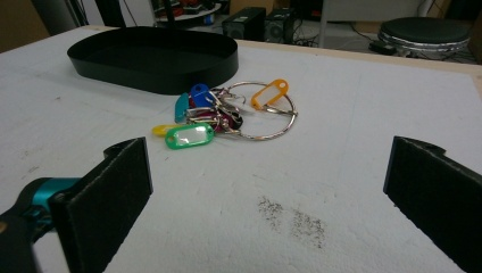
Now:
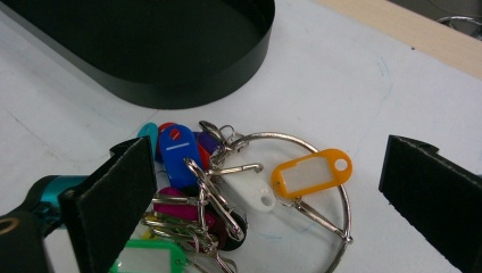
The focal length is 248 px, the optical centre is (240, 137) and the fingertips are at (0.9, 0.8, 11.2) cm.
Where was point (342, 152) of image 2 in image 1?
[282, 80]
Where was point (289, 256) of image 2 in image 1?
[267, 127]
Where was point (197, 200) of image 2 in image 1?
[214, 107]
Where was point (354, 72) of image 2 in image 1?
[287, 66]
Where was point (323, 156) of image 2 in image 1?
[273, 84]
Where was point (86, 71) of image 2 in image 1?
[140, 87]
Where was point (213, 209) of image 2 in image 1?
[223, 112]
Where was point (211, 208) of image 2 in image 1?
[222, 112]
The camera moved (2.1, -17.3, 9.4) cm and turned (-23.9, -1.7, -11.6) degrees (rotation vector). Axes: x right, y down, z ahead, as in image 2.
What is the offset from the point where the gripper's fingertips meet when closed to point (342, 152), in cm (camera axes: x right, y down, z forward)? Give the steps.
Same point in image 1: (282, 80)
Lens distortion: small
With the camera's turn undone = (282, 80) rotated by (23.9, 1.7, 11.6) degrees = (324, -35)
Parallax in y = -35 - 152 = -187 px
Pixels from centre = -35 - 137 = -172 px
Depth = (focal length * move down - pixels from centre * move ahead) / parallax = (248 * (-17.3) - (-172) * 9.4) / (-187) = (-4290.4 - (-1616.8)) / (-187) = -2673.6 / (-187) = 14.3 cm
Right of the camera = (x - centre x) * depth / focal length = (342 - 240) * 14.3 / 248 = 5.9 cm
Down from the camera = (y - centre y) * depth / focal length = (152 - 137) * 14.3 / 248 = 0.9 cm
From the fingertips = (right, down, depth) - fingertips = (5.9, 0.9, 14.3) - (0.9, 0.8, 11.2) = (5.0, 0.1, 3.1) cm
Would closing now pinch that exact spot? no
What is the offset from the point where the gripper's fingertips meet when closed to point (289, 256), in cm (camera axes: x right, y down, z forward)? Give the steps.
Same point in image 1: (267, 127)
Lens distortion: small
With the camera's turn undone = (267, 127) rotated by (23.9, 1.7, 11.6) degrees = (291, 23)
Parallax in y = 23 - 256 = -233 px
Pixels from centre = 23 - 137 = -114 px
Depth = (focal length * move down - pixels from centre * move ahead) / parallax = (248 * (-17.3) - (-114) * 9.4) / (-233) = (-4290.4 - (-1071.6)) / (-233) = -3218.8 / (-233) = 13.8 cm
Right of the camera = (x - centre x) * depth / focal length = (289 - 240) * 13.8 / 248 = 2.7 cm
Down from the camera = (y - centre y) * depth / focal length = (256 - 137) * 13.8 / 248 = 6.6 cm
From the fingertips = (right, down, depth) - fingertips = (2.7, 6.6, 13.8) - (0.9, 0.8, 11.2) = (1.8, 5.8, 2.6) cm
Would closing now pinch that exact spot? no
